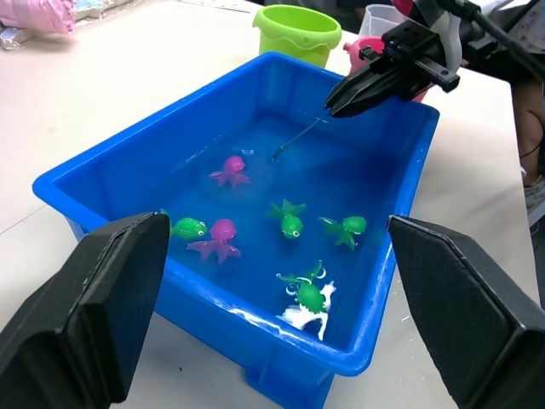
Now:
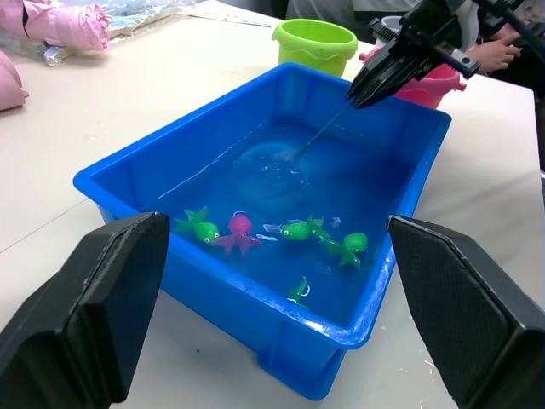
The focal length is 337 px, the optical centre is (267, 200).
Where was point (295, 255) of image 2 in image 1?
[283, 259]
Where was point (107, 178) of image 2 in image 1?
[72, 183]
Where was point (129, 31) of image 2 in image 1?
[97, 14]
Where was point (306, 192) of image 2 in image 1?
[292, 190]
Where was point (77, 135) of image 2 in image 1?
[41, 129]
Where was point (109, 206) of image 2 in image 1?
[75, 216]
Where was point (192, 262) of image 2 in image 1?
[173, 281]
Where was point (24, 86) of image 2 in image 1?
out of view
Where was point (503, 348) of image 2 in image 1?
on the gripper
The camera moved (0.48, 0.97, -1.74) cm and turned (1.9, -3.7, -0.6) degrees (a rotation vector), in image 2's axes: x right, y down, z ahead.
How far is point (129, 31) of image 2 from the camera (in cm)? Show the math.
In image 1: (97, 14)
Lens distortion: small
With the camera's turn undone = (97, 14) rotated by (-1.9, 3.7, 0.6) degrees = (128, 32)
Parallax in x = 128 - 129 = -1 px, too small to triangulate
Estimated depth ~ 63.5 cm
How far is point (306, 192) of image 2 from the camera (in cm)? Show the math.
In image 1: (292, 190)
Lens distortion: small
With the camera's turn undone = (292, 190) rotated by (-1.9, 3.7, 0.6) degrees = (314, 202)
Parallax in y = 202 - 192 = 10 px
Pixels from centre = 202 - 200 = 2 px
Depth = (focal length * move down - pixels from centre * move ahead) / parallax = (337 * 0.97 - 2 * (-1.74)) / 10 = (326.89 - (-3.48)) / 10 = 330.37 / 10 = 33.0 cm
